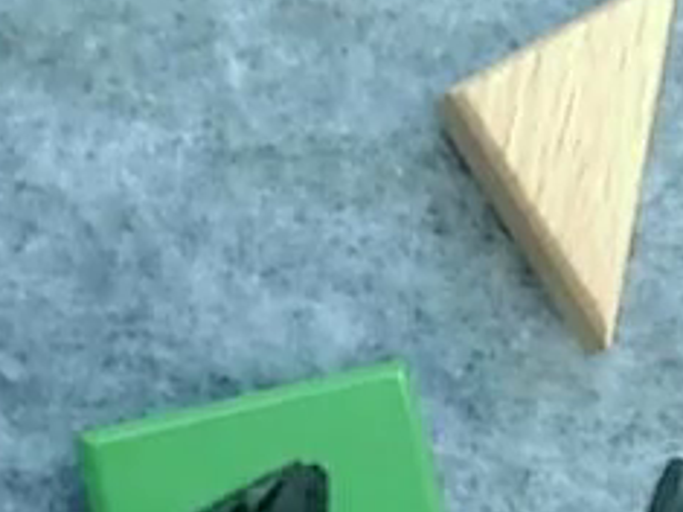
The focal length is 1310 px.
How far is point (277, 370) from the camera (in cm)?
14.7
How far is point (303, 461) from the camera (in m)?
0.136
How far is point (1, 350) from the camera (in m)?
0.141
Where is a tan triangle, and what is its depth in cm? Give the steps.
Position in the image: (553, 126)
Edges: (445, 124), (642, 161)
Size in pixels = sqrt((642 - 445)^2 + (161 - 124)^2) = 200 px
Physical size ≈ 2.3 cm
Depth = focal length * physical size / size in pixels = 1310 * 2.3 / 200 = 15.1 cm
